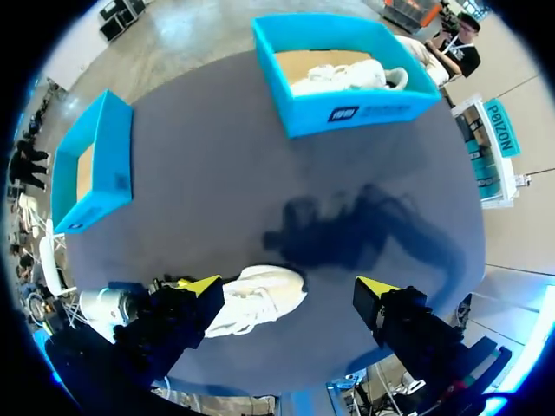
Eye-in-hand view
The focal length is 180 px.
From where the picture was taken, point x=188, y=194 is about 13.4 inches away.
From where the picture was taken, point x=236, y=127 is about 13.8 inches away.
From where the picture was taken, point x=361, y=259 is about 14.2 inches away.
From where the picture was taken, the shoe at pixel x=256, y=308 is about 10.1 inches away.
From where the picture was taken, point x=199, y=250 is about 13.3 inches away.
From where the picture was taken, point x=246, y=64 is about 14.1 inches away.
